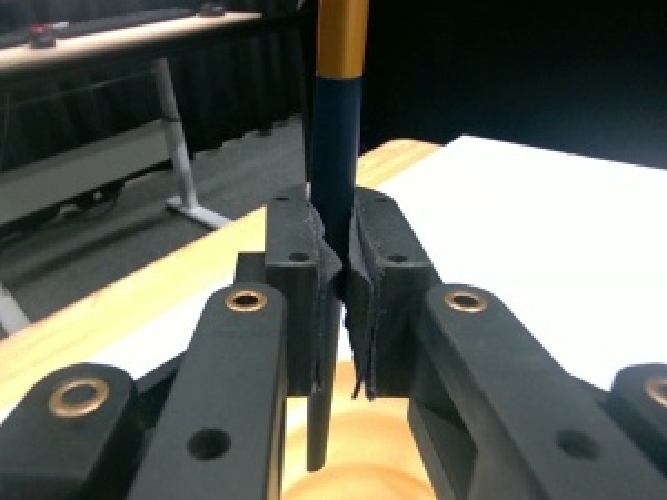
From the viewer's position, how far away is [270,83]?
2538 millimetres

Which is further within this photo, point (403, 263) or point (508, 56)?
point (508, 56)

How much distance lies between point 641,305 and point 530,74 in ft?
2.25

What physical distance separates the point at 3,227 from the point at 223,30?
3.995 ft

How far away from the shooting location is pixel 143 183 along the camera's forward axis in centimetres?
217.5

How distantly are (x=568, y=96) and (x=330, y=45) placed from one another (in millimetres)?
900

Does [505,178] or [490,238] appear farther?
[505,178]

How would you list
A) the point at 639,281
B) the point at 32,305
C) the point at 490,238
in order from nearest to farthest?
the point at 639,281 → the point at 490,238 → the point at 32,305

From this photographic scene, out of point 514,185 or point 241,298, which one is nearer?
point 241,298

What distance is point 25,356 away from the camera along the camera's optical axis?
1.102ft

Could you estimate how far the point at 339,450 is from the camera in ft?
0.63

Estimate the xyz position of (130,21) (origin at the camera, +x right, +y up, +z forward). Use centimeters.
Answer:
(-57.6, 64.8, 131.3)

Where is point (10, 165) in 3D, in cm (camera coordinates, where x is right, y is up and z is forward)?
(-103.3, 27.0, 145.1)

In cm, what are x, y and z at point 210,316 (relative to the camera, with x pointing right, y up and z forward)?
(-1.9, -1.0, 7.1)

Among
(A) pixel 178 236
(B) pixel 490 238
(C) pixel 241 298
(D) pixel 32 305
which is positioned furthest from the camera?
(A) pixel 178 236

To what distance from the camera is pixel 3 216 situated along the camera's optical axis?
139.6 centimetres

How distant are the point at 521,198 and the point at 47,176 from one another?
1481 mm

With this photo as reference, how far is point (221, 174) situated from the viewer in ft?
7.17

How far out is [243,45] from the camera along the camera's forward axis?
91.52 inches

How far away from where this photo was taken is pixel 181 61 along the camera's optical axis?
2085mm

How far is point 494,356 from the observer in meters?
0.07

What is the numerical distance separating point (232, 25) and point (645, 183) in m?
1.00

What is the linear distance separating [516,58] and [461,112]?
6.79 inches
